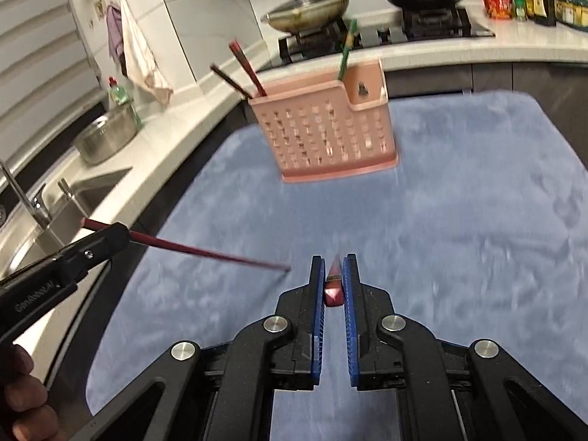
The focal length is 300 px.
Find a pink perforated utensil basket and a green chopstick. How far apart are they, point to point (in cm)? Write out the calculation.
Pink perforated utensil basket: pixel (326, 128), depth: about 40.1 cm
Green chopstick: pixel (350, 36), depth: about 36.6 cm
Difference across the image: about 12.8 cm
Depth difference = 40.1 - 36.6 = 3.5 cm
Straight-line distance = sqrt(difference across the image^2 + depth difference^2) = sqrt(12.8^2 + 3.5^2) = 13.3 cm
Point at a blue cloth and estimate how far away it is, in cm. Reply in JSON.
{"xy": [490, 234], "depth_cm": 30.1}
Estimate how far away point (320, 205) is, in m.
0.41
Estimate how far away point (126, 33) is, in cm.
70.2
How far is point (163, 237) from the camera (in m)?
0.46
